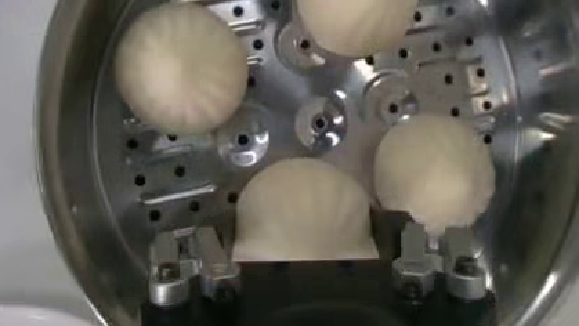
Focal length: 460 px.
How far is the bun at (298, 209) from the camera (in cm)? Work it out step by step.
Real size: about 6.8 cm
Edge pixels: (237, 210), (370, 208)
Size in the image = sqrt((370 - 237)^2 + (210 - 208)^2) = 133 px
Distance = focal length * real size / size in the image = 460 * 6.8 / 133 = 23.5 cm
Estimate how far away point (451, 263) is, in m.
0.15
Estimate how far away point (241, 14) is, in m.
0.30
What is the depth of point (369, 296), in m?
0.14
